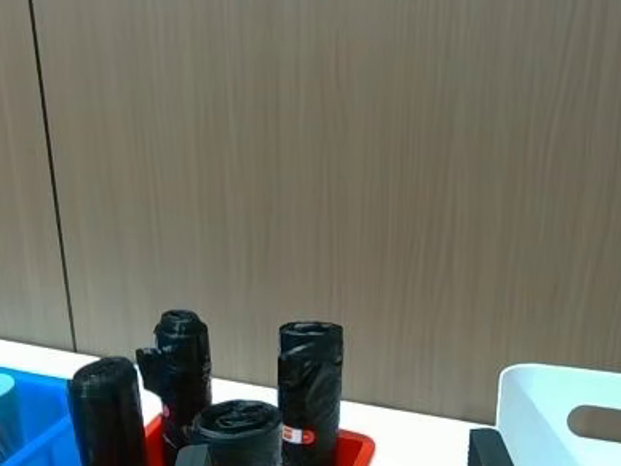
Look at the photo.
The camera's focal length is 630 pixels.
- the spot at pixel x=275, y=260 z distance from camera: 64.3 centimetres.
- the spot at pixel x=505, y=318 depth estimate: 58.1 centimetres.
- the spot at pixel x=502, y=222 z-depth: 55.9 centimetres.
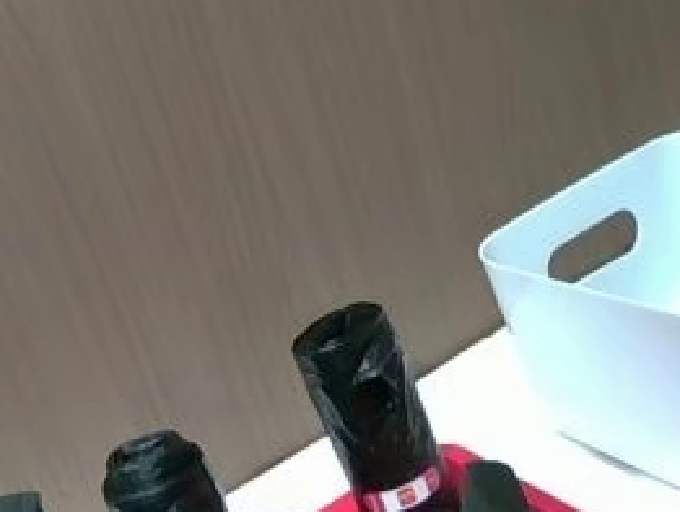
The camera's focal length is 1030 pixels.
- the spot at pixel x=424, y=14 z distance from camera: 65.4 centimetres.
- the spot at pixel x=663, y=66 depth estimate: 77.4 centimetres.
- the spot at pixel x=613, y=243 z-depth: 76.3 centimetres.
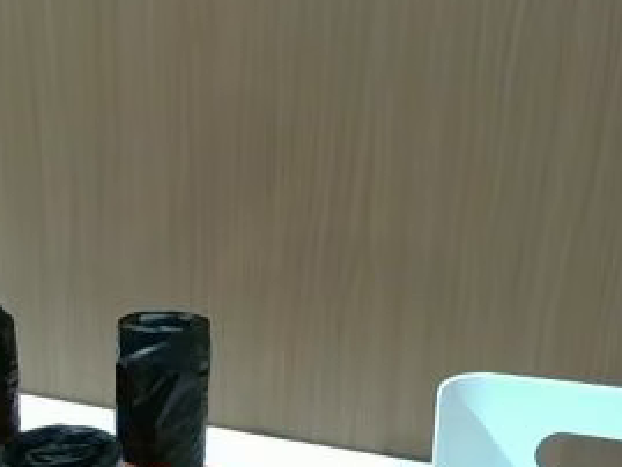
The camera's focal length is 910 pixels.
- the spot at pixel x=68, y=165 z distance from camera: 62.2 centimetres.
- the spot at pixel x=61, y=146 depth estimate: 61.9 centimetres.
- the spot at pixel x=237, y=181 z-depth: 60.5 centimetres.
